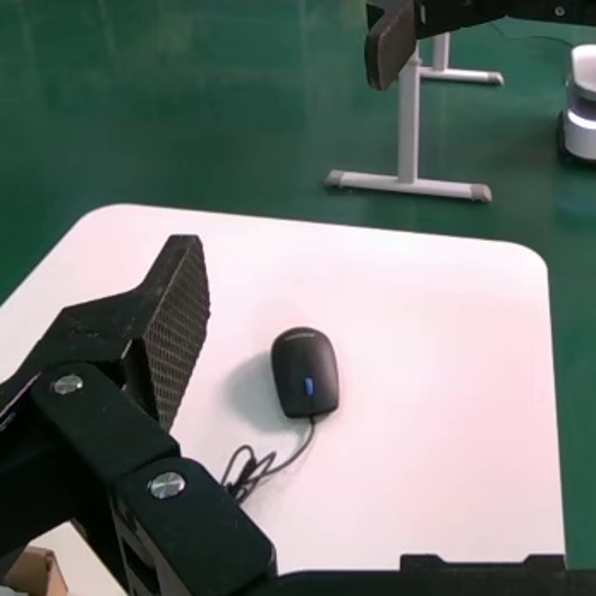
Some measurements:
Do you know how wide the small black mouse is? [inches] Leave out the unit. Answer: 2.1
